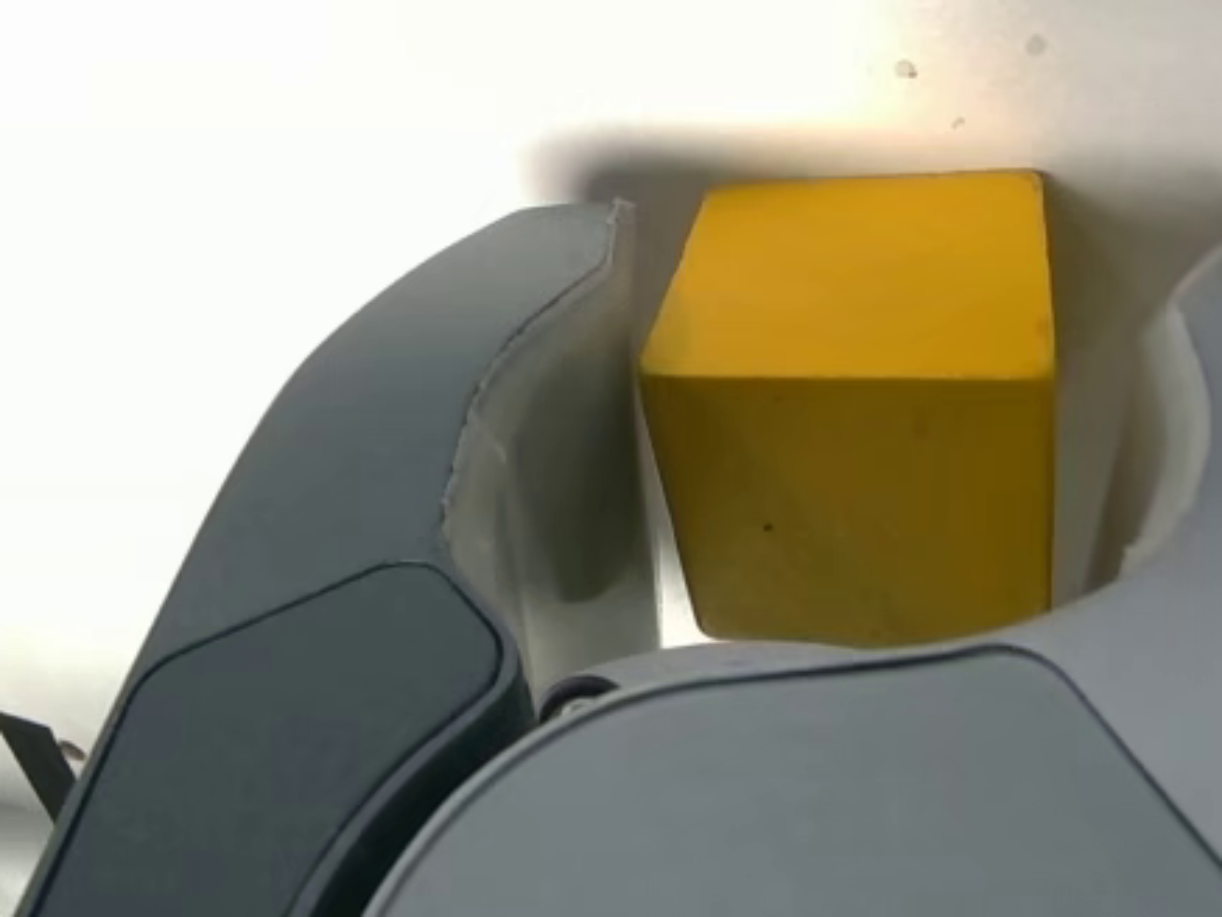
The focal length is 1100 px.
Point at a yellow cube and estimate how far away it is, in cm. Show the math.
Location: (871, 415)
Opposite edges: (648, 421), (1056, 403)
Apparent size = √((1056 - 648)² + (421 - 403)²) = 408 px
Real size ≈ 3.9 cm
Depth = focal length · real size / apparent size = 1100 · 3.9 / 408 = 10.5 cm
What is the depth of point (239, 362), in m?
0.19
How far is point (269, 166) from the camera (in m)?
0.16
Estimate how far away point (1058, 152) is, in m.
0.12
